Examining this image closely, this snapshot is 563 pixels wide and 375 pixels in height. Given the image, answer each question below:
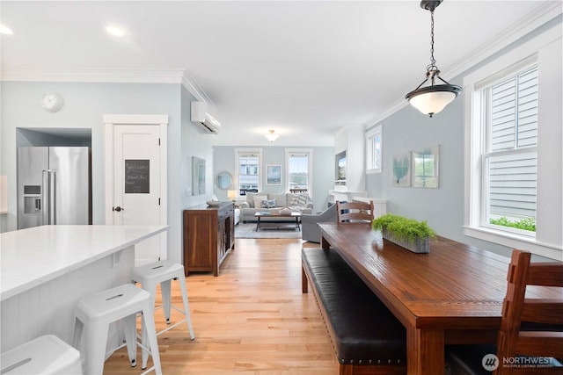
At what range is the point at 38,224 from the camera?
3.22 m

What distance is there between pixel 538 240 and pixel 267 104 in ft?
12.9

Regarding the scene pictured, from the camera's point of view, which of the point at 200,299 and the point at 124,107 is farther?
the point at 124,107

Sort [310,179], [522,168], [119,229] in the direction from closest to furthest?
[119,229] < [522,168] < [310,179]

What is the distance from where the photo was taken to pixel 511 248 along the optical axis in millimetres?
2340

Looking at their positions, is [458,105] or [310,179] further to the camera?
[310,179]

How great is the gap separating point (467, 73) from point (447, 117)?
53 cm

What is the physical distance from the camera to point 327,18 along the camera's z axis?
2.14 meters

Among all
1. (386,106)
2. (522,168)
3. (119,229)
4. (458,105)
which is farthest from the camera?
(386,106)

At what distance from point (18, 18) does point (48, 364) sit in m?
2.85

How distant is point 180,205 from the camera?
3344 millimetres

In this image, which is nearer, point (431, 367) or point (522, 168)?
point (431, 367)

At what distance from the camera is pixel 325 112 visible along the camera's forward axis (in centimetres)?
506

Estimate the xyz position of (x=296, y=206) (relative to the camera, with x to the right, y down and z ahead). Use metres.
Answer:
(0.47, 0.62, 8.09)

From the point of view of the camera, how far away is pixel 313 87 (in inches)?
146

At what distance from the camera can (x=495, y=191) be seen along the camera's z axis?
2672 millimetres

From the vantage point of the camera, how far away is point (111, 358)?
5.98 feet

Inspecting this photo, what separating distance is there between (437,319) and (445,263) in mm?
687

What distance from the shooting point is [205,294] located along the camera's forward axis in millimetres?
2873

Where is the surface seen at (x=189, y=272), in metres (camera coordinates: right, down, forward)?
(-1.27, 1.18, 3.47)

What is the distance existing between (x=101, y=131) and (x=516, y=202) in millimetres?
4762

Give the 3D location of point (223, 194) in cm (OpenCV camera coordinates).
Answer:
(-201, 25, 878)

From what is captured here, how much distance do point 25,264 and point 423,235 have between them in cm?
213
